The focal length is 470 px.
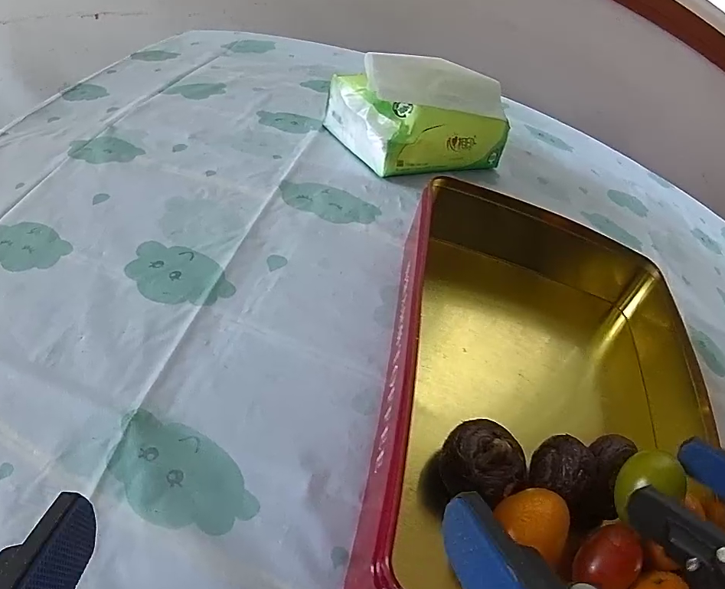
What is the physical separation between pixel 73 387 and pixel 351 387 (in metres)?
0.13

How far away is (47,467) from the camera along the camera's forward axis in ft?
0.50

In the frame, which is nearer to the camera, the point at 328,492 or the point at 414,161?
the point at 328,492

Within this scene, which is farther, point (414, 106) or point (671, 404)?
point (414, 106)

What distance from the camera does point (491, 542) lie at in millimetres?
87

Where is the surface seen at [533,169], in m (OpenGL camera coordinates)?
(0.177, 0.130, -0.452)

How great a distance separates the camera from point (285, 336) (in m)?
0.23

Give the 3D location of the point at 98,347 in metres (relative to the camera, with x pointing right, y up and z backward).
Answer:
(-0.125, -0.023, -0.199)

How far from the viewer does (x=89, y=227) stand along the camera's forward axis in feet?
0.84

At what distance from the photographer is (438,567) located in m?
0.16

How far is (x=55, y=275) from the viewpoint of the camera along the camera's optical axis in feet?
0.74

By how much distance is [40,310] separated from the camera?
206 millimetres

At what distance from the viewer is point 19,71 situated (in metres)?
0.94

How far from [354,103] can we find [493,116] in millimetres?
118

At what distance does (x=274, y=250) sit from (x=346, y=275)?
45mm

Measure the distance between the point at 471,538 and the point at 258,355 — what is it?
146 mm

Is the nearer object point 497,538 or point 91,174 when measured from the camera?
point 497,538

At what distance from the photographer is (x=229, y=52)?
1.747 ft

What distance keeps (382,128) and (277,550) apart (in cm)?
29.2

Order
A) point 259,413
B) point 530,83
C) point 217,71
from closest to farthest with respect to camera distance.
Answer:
point 259,413 → point 217,71 → point 530,83

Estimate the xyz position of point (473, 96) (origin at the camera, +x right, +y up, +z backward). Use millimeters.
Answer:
(97, 164, -361)

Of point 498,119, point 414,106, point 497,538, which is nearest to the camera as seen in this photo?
point 497,538
